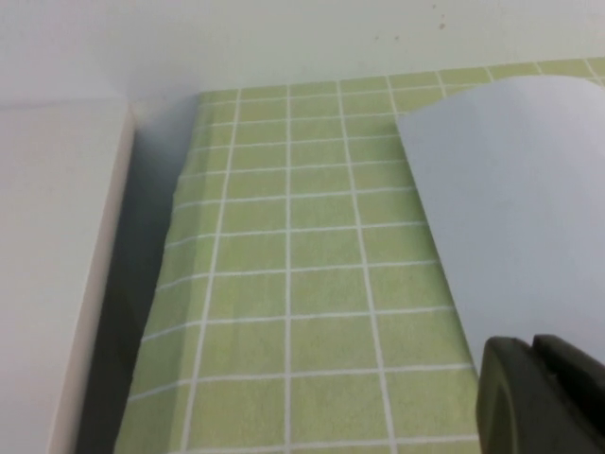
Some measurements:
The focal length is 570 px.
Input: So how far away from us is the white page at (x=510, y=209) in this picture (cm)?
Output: Approximately 41.6 cm.
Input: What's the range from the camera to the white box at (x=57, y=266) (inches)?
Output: Approximately 16.5 in.
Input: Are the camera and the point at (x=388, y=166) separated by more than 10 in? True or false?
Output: True.
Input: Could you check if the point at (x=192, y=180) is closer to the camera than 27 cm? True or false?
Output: False.
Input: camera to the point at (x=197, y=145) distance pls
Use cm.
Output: Approximately 53.2 cm.
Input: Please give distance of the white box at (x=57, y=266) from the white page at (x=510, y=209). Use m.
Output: Approximately 0.333 m.
